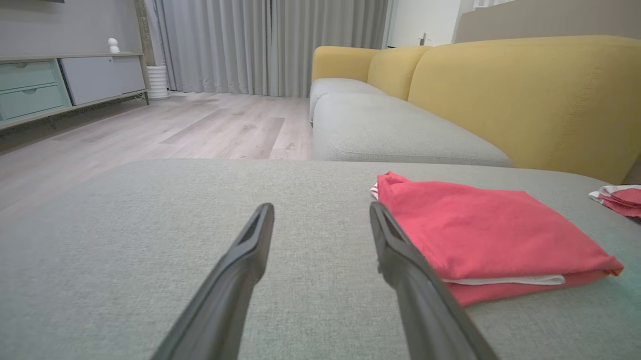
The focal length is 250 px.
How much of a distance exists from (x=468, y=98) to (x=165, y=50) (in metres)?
3.828

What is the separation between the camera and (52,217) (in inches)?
10.88

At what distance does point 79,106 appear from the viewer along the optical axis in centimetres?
170.5

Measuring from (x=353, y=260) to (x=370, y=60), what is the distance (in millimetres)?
2755

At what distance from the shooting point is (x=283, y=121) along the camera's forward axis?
7.307 ft

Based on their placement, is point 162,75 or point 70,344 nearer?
point 70,344

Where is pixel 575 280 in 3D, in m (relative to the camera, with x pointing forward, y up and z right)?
(0.207, -0.081, 0.229)

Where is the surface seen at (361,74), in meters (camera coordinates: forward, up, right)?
(2.601, 1.243, 0.436)

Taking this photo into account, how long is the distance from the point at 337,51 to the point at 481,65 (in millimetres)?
1961

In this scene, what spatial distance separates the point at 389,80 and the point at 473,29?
0.620 m

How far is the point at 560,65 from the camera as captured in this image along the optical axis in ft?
1.996

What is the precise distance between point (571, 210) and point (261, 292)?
0.431 meters

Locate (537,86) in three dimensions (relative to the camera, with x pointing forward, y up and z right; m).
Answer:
(0.669, 0.297, 0.617)

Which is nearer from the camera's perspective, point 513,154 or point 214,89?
point 513,154

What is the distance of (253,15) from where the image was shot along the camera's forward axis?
10.107 feet

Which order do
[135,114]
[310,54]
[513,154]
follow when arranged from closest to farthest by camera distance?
1. [513,154]
2. [135,114]
3. [310,54]

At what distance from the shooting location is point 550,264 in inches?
7.91

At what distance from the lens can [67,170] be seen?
1.155 m

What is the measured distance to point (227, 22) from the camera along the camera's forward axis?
3105 mm

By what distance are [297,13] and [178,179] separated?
139.18 inches

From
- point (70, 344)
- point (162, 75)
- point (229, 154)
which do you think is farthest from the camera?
point (162, 75)

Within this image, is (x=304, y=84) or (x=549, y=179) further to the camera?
(x=304, y=84)

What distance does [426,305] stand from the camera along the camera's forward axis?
0.202 ft
